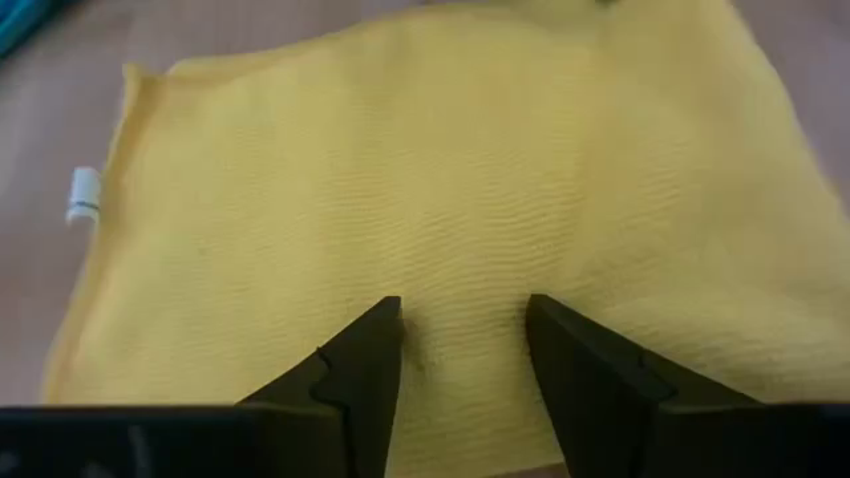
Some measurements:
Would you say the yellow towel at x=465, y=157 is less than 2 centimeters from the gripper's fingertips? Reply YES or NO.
NO
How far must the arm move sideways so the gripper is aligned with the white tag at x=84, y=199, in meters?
0.127 left
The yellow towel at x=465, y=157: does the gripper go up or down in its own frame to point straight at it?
up
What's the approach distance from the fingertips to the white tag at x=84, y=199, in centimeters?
4.4
